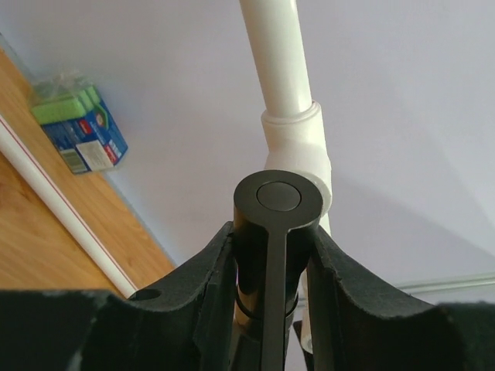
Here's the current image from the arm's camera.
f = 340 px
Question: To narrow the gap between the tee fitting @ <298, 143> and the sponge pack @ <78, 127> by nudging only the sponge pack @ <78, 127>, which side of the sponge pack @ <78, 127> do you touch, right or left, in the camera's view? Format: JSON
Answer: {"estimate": "left"}

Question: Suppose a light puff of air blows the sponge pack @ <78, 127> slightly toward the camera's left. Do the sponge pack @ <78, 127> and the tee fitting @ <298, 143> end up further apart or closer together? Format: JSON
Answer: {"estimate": "further apart"}

